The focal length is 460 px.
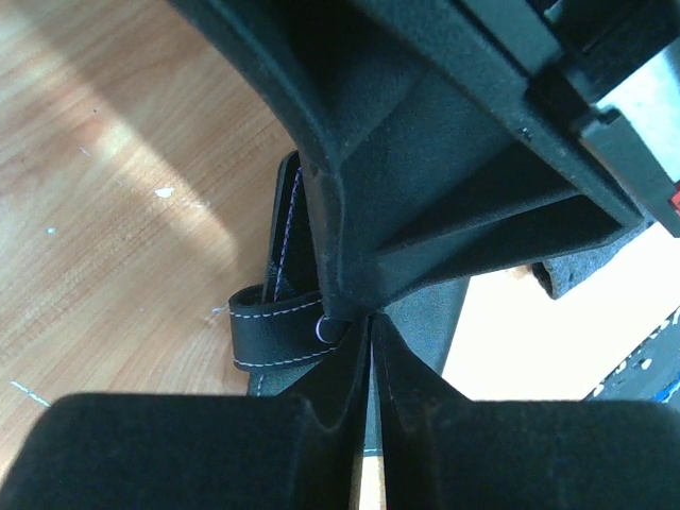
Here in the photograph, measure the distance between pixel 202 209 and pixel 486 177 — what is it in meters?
0.083

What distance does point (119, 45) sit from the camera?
111 mm

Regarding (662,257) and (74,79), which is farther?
(662,257)

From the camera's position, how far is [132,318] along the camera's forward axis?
13.7 cm

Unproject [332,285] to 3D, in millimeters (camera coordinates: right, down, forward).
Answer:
(-2, 7, 107)

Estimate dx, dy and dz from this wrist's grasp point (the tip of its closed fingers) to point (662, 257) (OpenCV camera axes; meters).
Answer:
(0.164, -0.019, 0.086)

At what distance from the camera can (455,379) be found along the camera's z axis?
0.671ft

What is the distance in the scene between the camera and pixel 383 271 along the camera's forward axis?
0.362ft

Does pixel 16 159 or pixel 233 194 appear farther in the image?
pixel 233 194

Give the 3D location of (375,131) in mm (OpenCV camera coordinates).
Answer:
(6, -19, 72)

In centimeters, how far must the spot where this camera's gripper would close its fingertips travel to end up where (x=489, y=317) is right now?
7.4

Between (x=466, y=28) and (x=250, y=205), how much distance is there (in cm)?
10.2

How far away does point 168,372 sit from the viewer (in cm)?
14.8

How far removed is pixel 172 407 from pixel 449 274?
0.086 m

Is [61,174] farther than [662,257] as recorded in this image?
No

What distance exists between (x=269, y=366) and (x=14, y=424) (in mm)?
74

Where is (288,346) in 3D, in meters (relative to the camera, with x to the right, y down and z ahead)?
(-0.015, 0.026, 0.133)

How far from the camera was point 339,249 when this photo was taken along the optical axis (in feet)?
0.305

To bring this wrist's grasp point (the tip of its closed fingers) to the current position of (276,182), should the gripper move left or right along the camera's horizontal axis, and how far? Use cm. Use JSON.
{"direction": "left", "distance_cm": 2.9}

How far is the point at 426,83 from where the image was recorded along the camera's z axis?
0.214ft

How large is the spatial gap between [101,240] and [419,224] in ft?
0.282

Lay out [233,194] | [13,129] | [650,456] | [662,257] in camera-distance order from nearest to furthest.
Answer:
1. [650,456]
2. [13,129]
3. [233,194]
4. [662,257]

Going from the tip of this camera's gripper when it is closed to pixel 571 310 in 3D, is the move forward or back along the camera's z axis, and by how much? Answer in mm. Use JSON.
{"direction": "forward", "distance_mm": 70}

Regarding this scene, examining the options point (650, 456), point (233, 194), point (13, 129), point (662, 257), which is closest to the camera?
point (650, 456)

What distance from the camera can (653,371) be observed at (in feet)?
0.922

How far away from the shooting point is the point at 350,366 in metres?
0.096
